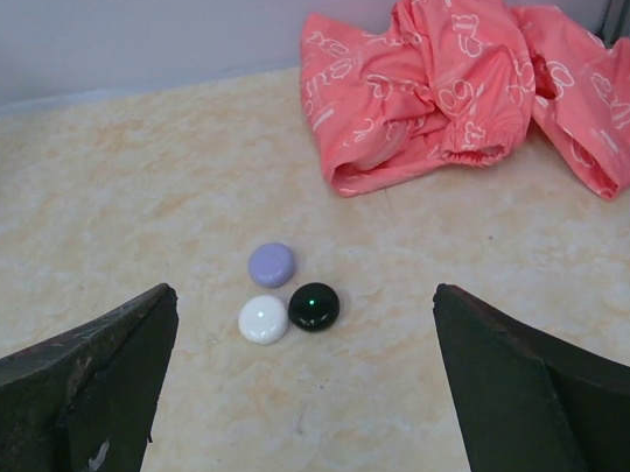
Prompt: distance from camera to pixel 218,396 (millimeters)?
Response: 419 mm

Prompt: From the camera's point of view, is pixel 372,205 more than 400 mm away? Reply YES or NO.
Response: YES

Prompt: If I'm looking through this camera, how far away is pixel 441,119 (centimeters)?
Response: 52.7 cm

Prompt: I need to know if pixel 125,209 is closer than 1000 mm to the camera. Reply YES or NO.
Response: YES

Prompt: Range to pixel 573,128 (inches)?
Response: 17.1 in

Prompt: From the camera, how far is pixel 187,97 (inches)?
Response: 27.7 in

